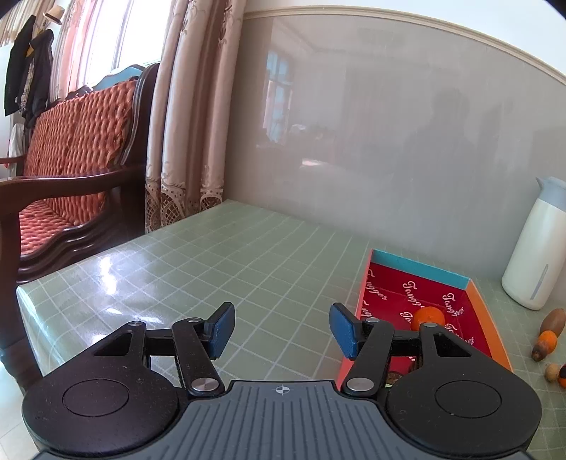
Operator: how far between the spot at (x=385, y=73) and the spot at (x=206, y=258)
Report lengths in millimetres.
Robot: Best guess: 521mm.
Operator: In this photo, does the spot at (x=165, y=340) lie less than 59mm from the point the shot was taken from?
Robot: No
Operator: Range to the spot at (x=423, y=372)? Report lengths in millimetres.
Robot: Looks like 61mm.
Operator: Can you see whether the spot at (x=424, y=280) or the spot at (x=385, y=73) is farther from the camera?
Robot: The spot at (x=385, y=73) lies farther out.
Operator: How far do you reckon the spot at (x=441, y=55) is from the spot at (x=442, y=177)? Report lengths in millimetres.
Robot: The distance is about 282mm.
